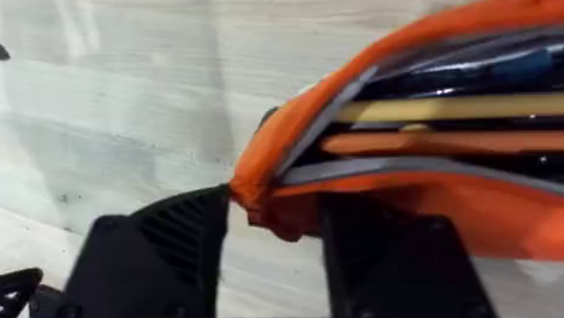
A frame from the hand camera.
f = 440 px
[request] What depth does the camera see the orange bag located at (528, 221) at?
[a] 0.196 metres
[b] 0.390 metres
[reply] [a] 0.196 metres
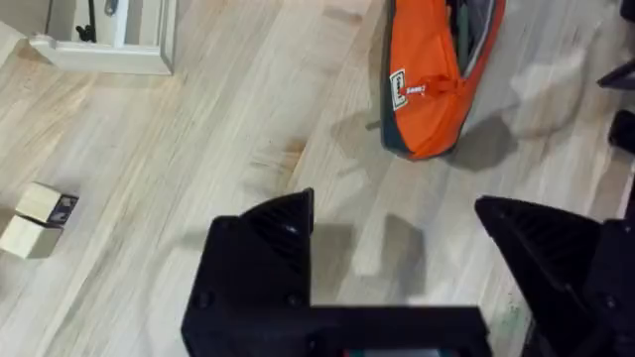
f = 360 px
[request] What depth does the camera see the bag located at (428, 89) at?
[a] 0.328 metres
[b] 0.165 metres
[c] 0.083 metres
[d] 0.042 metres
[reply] [a] 0.328 metres
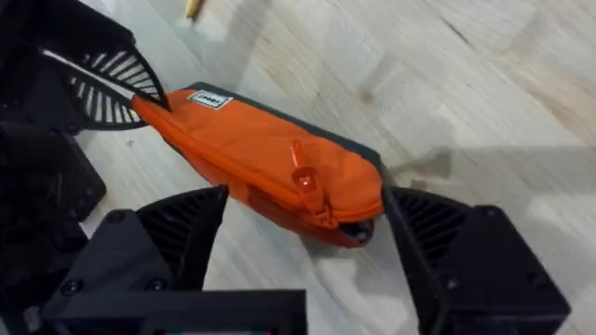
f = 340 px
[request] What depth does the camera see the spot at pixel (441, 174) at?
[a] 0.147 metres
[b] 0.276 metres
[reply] [b] 0.276 metres
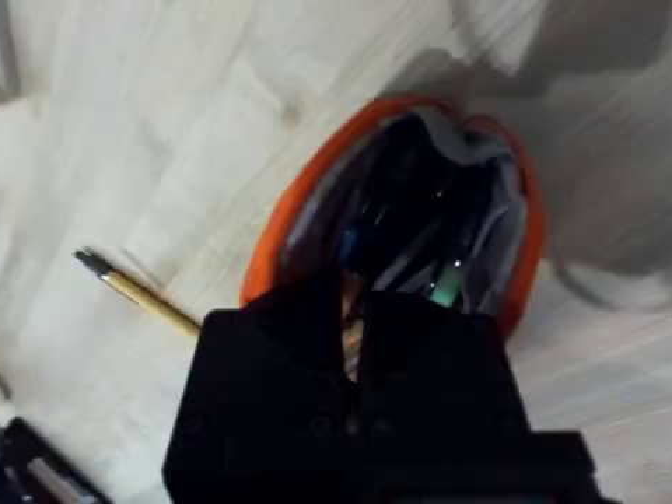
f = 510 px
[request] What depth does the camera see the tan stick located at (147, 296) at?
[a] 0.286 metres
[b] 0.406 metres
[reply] [b] 0.406 metres
